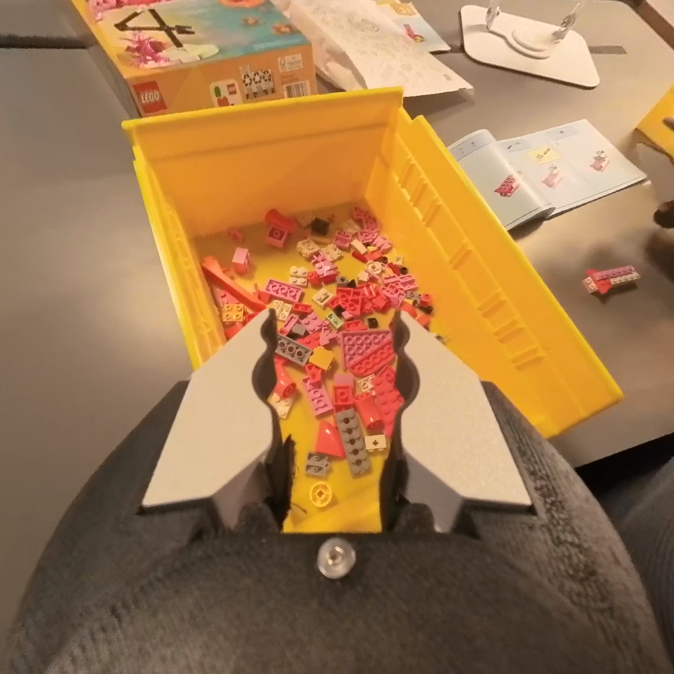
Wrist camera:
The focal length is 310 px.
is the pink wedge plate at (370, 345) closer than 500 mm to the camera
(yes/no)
yes
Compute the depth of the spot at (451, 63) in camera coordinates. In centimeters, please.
The depth is 47.7 cm.
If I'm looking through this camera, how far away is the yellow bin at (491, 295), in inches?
About 9.1 in.
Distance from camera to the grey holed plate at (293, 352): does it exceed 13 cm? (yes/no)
yes
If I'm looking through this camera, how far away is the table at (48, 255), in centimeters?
It's 27.1 cm away.
